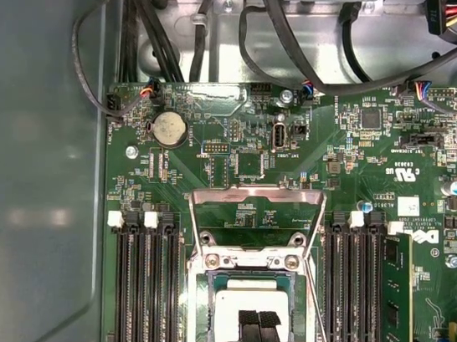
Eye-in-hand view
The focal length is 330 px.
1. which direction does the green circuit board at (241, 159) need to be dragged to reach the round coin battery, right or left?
left
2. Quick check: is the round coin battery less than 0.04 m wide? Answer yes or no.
yes
